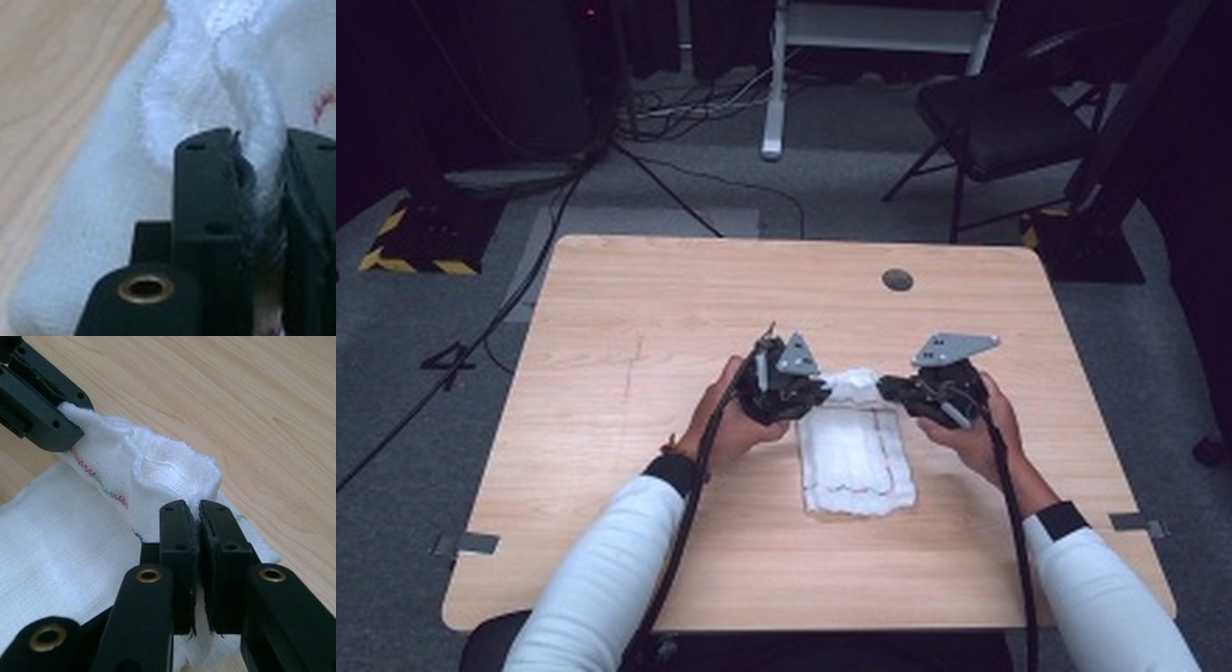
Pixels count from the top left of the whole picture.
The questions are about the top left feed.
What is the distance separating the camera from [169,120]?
108 mm

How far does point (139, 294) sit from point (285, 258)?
0.031 m

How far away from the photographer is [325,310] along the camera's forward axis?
0.077 metres

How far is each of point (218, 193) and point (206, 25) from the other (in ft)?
0.127

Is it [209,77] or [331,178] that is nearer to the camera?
[331,178]

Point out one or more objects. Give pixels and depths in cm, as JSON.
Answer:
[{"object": "cloth", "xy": [282, 7], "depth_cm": 10.7}]

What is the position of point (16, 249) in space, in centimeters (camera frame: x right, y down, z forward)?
(-3.9, 2.1, 17.4)

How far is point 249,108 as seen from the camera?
4.07 inches

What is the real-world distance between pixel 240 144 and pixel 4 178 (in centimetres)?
10.0

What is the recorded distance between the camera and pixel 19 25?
220mm

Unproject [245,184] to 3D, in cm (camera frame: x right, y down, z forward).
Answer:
(1.2, 0.3, 10.0)

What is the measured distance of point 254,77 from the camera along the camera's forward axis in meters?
0.104

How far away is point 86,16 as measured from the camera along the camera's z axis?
0.218 metres

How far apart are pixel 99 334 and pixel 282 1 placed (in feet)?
0.211

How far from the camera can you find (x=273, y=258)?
0.099 m

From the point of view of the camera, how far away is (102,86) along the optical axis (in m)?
0.201

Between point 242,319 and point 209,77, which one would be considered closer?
point 242,319
